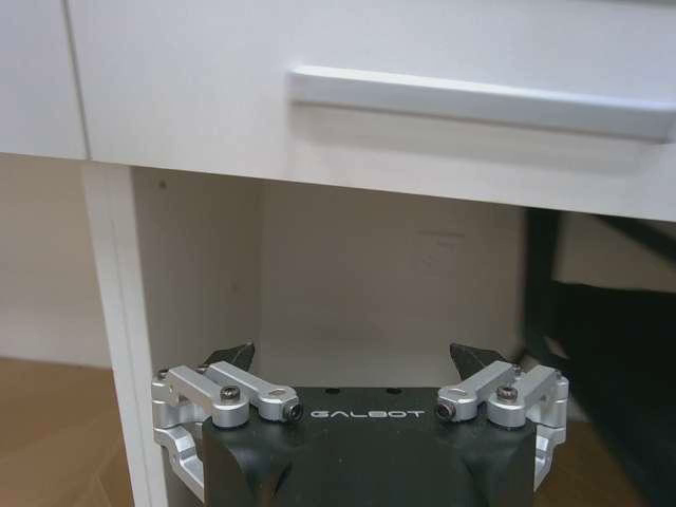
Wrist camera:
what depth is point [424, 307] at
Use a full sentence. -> The estimated depth of point [424, 307] from the camera is 0.728 m.
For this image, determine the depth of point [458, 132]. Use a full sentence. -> From the viewpoint of this photo, point [458, 132] is 0.239 m away.
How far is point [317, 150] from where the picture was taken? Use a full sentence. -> The camera is separated from point [317, 150] by 0.248 m.
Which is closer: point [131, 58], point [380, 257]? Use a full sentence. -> Looking at point [131, 58] and point [380, 257], what sits nearer the lens is point [131, 58].
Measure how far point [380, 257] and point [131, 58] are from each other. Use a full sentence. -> The real-world distance between point [380, 257] and point [131, 58] is approximately 0.525 m.
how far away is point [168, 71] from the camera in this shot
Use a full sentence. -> Point [168, 71] is at a depth of 0.233 m.
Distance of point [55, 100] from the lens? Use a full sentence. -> The distance between the lens and point [55, 100] is 0.240 m.
